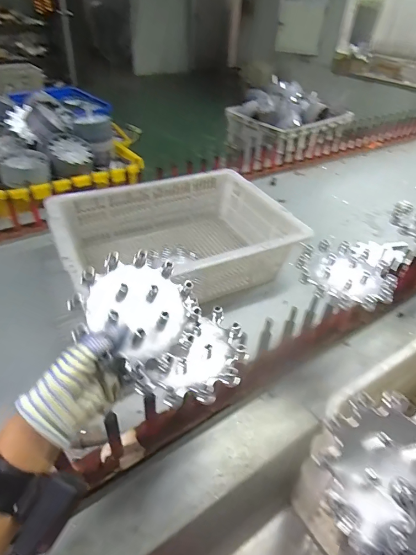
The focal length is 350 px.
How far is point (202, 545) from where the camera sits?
0.61 meters

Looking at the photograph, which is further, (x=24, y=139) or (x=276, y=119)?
(x=276, y=119)

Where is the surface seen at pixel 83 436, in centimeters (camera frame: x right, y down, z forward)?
(-18.3, 23.4, 52.2)

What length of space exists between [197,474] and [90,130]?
127.1cm

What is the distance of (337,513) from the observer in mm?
309

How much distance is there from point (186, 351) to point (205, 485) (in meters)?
0.20

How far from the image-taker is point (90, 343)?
14.30 inches

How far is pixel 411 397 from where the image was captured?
76.6 cm

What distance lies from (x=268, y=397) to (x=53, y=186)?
77.3 centimetres

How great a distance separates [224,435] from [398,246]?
69.2 centimetres

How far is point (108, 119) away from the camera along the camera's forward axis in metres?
1.38

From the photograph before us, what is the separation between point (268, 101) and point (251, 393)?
63.40 inches

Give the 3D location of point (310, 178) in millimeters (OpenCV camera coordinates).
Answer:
(371, -357, 1277)

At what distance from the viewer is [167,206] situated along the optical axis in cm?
94.8

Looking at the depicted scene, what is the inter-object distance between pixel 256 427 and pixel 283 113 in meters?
1.64

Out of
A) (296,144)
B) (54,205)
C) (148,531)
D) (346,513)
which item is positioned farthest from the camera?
(296,144)

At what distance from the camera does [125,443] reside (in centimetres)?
50.5

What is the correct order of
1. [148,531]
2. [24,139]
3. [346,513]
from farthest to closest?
1. [24,139]
2. [148,531]
3. [346,513]

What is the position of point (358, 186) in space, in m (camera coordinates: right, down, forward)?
(0.527, -0.318, 1.243)

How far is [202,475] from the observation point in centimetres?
49.3

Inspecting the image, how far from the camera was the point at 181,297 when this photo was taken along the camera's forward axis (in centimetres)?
45.3

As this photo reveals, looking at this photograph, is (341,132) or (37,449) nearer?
(37,449)

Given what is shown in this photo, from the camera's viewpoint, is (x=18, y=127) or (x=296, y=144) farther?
(x=18, y=127)
